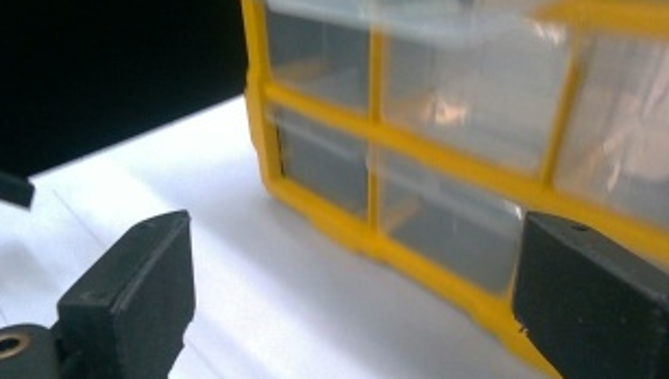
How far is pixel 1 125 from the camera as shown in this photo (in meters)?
1.13

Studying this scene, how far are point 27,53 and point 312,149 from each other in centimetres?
107.2

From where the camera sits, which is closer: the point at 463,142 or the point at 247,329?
the point at 463,142

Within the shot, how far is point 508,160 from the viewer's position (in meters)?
0.27

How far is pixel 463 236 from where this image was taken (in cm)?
32.1

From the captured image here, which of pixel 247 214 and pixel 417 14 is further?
pixel 247 214

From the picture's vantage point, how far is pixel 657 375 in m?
0.07

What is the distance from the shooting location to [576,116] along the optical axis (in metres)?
0.23

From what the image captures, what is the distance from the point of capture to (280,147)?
44.1 cm

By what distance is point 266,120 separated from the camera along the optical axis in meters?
0.42

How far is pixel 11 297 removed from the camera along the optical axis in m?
0.36

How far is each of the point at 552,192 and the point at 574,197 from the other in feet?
0.03

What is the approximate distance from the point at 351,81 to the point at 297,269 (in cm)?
15.5

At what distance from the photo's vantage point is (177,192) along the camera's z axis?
1.595 feet

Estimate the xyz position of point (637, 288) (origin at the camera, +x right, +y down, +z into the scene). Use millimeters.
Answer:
(46, 15, 73)

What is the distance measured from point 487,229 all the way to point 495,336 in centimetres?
8.1

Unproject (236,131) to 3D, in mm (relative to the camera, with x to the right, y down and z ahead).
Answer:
(-124, -72, 598)

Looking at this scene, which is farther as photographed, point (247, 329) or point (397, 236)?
point (397, 236)

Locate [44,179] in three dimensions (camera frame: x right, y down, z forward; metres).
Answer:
(-0.323, -0.011, 0.511)

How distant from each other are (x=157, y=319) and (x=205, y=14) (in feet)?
5.12

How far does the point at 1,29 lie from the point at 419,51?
3.851 feet

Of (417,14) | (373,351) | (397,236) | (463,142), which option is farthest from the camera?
(397,236)

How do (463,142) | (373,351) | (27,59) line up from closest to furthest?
(463,142) < (373,351) < (27,59)
